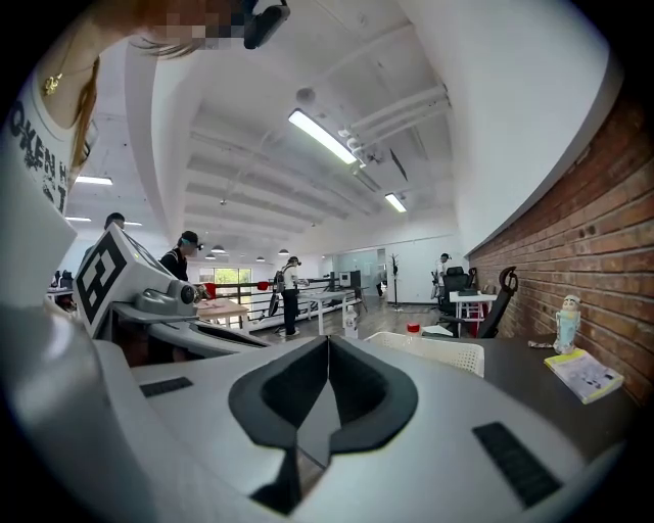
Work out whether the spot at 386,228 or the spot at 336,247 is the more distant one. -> The spot at 336,247.
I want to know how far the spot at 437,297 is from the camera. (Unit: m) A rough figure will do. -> 2.6 m.
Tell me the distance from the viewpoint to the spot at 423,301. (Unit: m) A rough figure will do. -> 4.4 m.
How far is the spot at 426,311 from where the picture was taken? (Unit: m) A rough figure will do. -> 3.8 m.
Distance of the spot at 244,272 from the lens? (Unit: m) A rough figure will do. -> 5.6 m.
